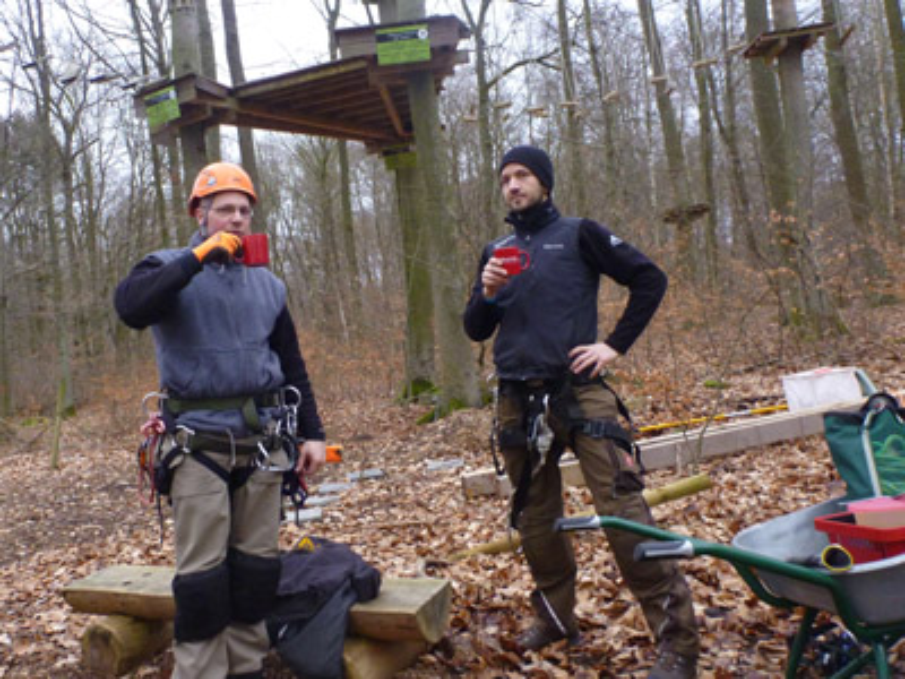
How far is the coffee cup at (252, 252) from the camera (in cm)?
220.0
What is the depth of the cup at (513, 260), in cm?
230.0
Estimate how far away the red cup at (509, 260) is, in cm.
230.0
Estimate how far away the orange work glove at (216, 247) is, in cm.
220.0
